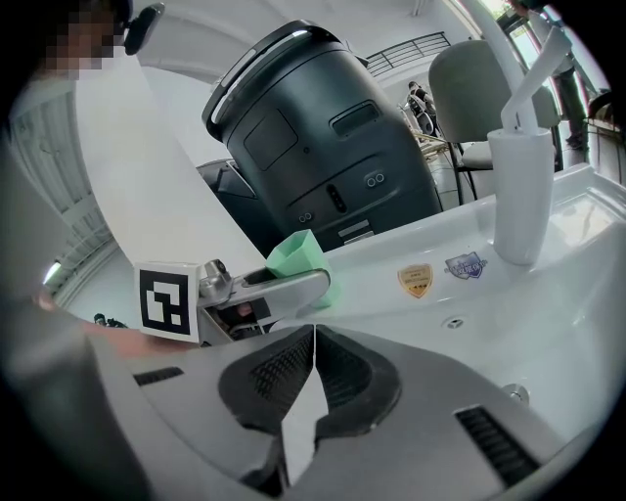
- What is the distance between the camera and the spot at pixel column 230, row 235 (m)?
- 0.33 m
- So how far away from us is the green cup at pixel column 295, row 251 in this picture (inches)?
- 6 in
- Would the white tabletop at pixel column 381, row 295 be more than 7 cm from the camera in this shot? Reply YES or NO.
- YES
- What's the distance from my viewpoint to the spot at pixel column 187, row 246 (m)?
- 0.24 m
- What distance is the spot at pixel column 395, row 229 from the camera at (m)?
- 0.19 m
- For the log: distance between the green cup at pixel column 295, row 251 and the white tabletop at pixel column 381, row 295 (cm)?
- 11 cm
